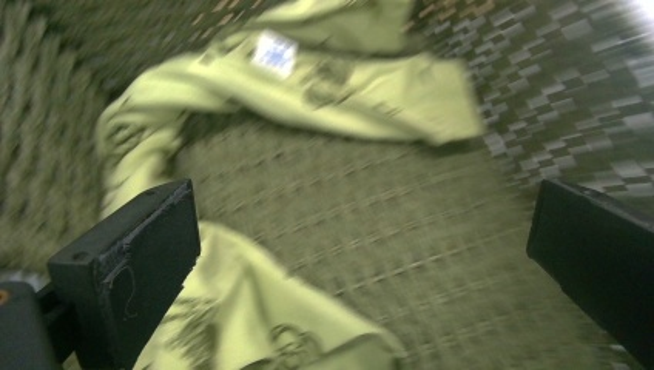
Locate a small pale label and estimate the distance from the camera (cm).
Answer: (275, 53), 24.0 centimeters
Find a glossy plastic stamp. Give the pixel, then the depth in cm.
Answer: not in view
